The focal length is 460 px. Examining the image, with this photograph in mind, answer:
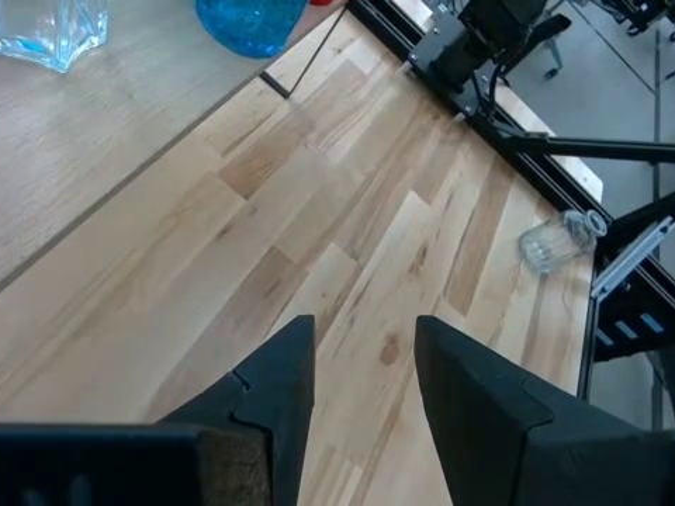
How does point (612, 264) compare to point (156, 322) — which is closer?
point (156, 322)

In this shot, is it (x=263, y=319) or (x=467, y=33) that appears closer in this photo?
(x=263, y=319)

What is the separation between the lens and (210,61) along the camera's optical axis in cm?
27.9

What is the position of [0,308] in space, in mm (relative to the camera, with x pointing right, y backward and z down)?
(-223, -295, 37)

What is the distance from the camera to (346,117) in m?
0.554

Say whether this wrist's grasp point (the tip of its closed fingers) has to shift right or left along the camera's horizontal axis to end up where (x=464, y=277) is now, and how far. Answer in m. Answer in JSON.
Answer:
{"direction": "right", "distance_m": 0.143}

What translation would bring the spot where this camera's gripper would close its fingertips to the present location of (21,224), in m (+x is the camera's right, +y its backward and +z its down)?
(-0.141, -0.078, -0.032)

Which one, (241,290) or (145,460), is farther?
(241,290)

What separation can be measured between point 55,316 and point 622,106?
451.0cm

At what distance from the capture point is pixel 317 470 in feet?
1.178

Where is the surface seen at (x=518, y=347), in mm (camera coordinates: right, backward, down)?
(215, -544, 113)

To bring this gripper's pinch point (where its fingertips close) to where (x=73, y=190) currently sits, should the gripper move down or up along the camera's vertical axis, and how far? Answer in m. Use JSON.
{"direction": "up", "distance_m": 0.049}

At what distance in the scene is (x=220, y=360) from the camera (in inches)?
14.01

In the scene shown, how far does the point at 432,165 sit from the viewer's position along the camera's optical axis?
60.5cm

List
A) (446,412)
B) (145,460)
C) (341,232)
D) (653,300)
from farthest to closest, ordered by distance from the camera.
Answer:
(653,300) → (341,232) → (446,412) → (145,460)

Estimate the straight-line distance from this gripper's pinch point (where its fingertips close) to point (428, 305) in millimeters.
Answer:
398

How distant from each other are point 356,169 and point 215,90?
0.270m

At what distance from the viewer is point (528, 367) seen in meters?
0.537

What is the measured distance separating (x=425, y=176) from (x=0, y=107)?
18.41 inches

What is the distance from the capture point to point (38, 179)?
19.8cm

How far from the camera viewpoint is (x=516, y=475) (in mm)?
62

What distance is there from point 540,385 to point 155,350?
1.036 ft

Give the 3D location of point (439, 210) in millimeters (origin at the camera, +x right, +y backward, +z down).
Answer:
(127, -573, -54)

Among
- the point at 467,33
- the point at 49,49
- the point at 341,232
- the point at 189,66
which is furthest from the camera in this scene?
the point at 467,33

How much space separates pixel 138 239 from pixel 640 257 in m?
0.679

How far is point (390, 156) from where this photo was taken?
0.567m

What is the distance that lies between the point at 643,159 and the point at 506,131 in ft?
0.601
